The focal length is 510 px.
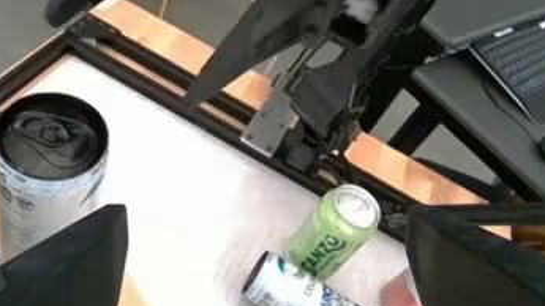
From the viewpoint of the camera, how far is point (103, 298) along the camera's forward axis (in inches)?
3.51

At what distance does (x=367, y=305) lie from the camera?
63.5 cm

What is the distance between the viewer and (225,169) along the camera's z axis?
68.1 centimetres

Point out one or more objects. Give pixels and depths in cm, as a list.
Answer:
- laptop (529, 46): 107.6 cm

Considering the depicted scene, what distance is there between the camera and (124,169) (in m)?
0.62

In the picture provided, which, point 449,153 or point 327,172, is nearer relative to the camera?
point 327,172

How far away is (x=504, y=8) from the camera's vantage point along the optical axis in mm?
1057

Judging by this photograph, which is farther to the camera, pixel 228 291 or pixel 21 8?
pixel 21 8

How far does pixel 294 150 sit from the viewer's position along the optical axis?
70.5 centimetres

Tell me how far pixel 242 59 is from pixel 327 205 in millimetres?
344

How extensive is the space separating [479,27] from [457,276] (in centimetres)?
95.6

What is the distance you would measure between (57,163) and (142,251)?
34.2 centimetres

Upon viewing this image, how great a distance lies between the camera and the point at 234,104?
74.9 cm

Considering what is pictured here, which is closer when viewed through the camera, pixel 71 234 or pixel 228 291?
pixel 71 234

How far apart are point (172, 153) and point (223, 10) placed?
6.358 feet

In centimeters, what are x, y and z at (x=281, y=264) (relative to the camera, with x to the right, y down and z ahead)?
(0.8, 11.8, 55.2)

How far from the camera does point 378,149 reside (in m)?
0.83

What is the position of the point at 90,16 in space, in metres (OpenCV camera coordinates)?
(-0.277, -0.208, 0.745)
